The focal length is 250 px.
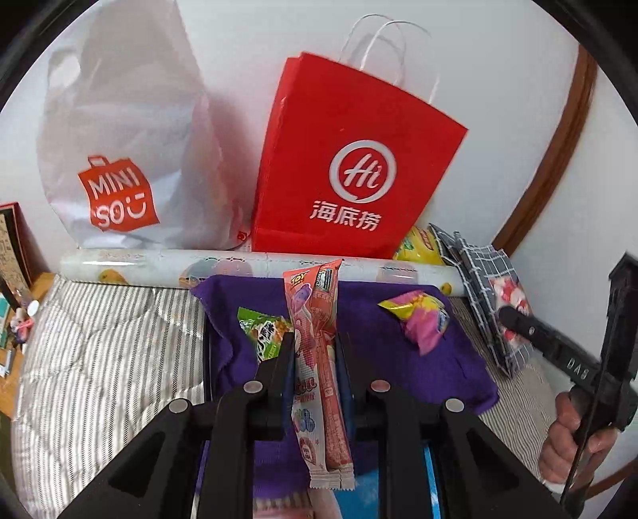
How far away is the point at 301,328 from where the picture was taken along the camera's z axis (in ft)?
0.375

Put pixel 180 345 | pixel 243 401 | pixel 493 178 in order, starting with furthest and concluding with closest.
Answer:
pixel 493 178 > pixel 180 345 > pixel 243 401

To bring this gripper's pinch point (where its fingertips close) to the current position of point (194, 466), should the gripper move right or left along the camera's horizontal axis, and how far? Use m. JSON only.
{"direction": "left", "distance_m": 0.036}

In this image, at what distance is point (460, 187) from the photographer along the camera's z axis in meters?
0.441

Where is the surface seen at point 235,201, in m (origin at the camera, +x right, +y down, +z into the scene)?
(-0.109, -0.105, 0.314)

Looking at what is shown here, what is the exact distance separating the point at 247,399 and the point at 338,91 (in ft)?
0.871

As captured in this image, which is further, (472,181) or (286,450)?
(472,181)

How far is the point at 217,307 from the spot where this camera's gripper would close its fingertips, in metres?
0.134

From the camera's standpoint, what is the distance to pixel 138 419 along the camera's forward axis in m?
0.144

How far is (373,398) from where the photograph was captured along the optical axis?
0.071 m

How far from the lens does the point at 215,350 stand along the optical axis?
198 millimetres

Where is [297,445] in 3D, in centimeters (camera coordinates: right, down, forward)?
(-1.5, 14.3, 17.4)

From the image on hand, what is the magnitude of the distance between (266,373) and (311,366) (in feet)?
0.080

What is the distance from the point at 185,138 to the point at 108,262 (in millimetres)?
159

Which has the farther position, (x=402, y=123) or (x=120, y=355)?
(x=402, y=123)

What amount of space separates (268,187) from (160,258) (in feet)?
0.478

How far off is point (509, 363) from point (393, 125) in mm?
403

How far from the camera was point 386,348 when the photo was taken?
0.284 m

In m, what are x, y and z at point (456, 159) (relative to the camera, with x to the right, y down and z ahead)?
(0.283, -0.237, 0.389)

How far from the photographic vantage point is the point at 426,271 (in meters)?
0.370

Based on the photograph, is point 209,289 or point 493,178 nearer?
point 209,289

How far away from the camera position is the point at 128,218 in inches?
7.83

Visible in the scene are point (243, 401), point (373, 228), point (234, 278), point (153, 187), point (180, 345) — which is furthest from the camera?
point (373, 228)

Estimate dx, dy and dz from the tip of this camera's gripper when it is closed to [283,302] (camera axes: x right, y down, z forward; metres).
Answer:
(-0.035, -0.007, 0.142)

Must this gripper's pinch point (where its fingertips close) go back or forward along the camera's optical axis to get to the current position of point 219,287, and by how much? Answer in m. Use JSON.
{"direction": "forward", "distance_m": 0.108}

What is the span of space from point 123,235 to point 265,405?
0.257 m

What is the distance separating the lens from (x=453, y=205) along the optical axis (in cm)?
47.5
